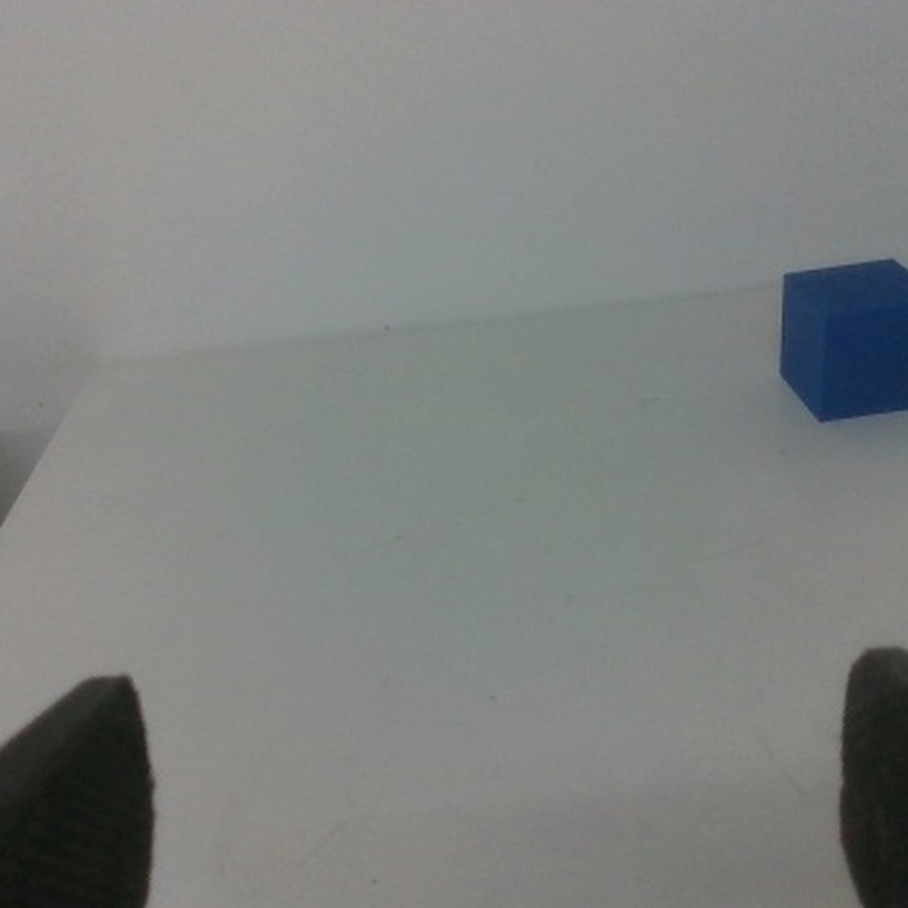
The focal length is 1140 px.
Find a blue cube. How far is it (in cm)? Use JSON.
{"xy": [863, 314], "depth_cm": 48.1}
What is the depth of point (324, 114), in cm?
59.0
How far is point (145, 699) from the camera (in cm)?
39.8
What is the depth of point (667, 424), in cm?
52.5
